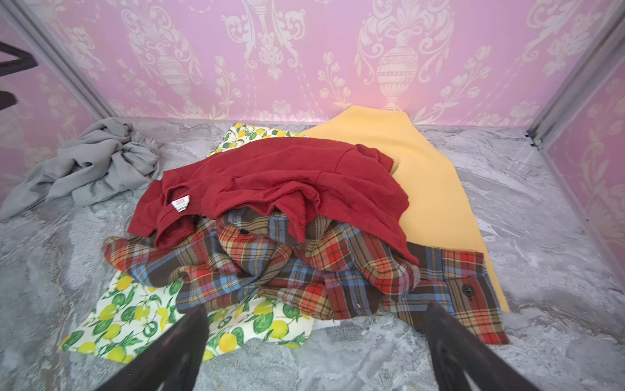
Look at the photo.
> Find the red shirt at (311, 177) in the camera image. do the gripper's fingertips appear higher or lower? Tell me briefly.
In the camera image, the gripper's fingertips appear lower than the red shirt at (311, 177).
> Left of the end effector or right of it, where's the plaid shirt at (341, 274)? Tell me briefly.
It's right for the plaid shirt at (341, 274).
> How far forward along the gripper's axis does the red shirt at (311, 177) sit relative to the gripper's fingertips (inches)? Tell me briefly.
Looks like 8.5 inches.
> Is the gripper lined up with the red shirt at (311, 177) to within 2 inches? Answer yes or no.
Yes.
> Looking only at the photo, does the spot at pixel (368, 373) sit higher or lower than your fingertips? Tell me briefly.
In the photo, the spot at pixel (368, 373) appears lower than the fingertips.
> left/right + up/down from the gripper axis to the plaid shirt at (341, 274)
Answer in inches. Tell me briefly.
It's 1.5 inches to the right and 4.8 inches down.
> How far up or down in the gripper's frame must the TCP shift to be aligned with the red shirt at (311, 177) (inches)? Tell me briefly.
It's 1.3 inches down.
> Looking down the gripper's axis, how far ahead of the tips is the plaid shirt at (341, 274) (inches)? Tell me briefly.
The plaid shirt at (341, 274) is 5.4 inches ahead.
